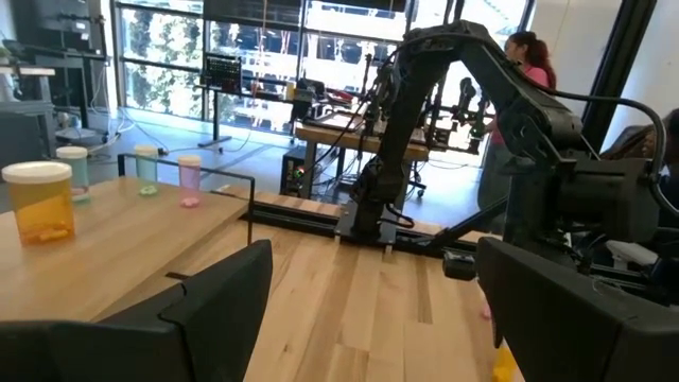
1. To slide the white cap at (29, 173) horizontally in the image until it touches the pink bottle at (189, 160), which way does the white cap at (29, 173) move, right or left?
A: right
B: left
A: right
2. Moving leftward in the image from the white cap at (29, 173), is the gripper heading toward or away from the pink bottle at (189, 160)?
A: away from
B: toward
A: away from
